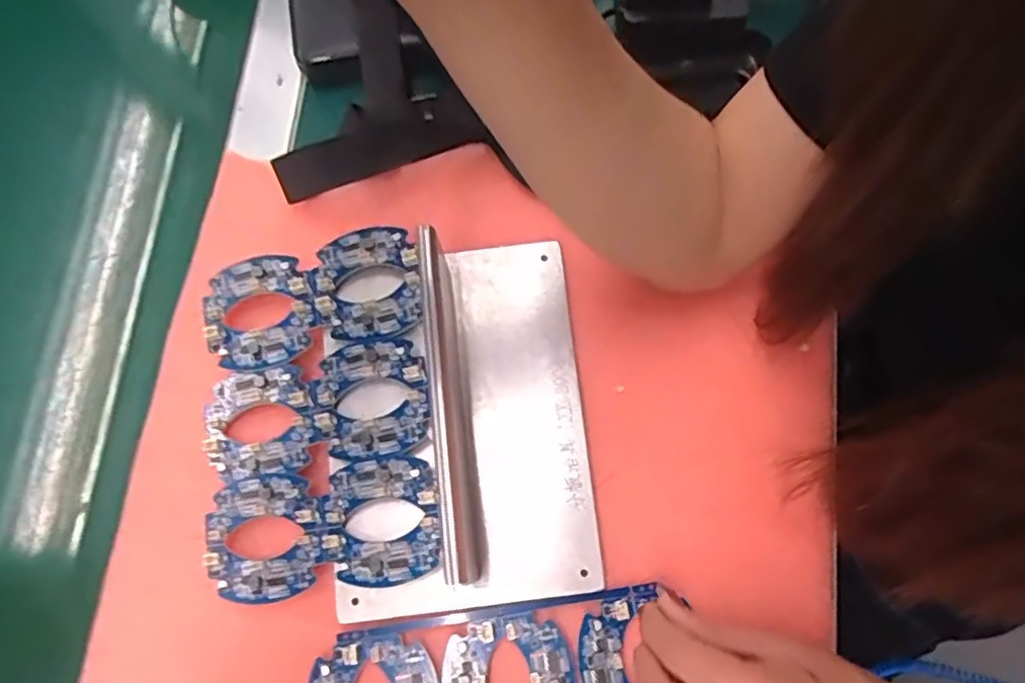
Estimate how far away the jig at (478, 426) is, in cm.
32.9
